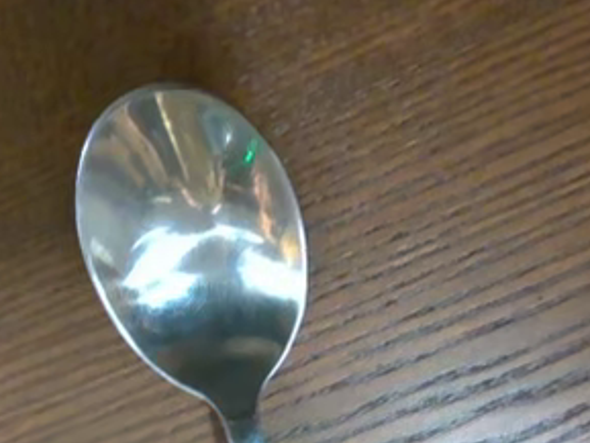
- How far is the point at (413, 348) away from the point at (76, 41)? Report lengths in centimeters. No need to be exact. Reply in plain English.
- The distance is about 9 cm.
- Locate the spoon with one point.
- (188, 239)
